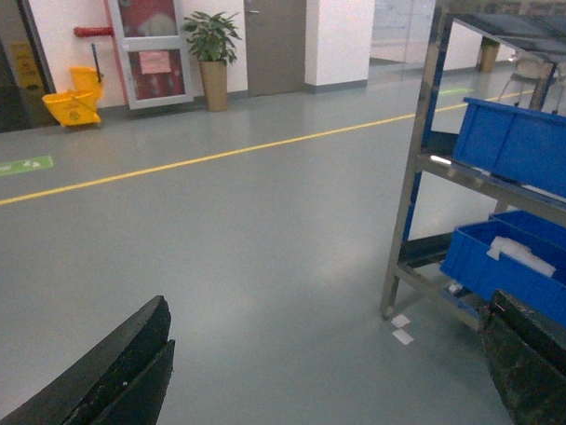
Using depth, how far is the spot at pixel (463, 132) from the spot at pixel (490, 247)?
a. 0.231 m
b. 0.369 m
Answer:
b
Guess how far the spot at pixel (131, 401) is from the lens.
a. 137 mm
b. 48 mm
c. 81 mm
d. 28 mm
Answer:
c
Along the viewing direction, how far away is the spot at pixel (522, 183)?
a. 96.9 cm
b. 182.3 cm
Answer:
a
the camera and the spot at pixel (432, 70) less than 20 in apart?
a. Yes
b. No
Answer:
b
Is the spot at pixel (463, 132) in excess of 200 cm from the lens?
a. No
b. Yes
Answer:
a
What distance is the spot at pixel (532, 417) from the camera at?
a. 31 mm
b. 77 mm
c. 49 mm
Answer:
b
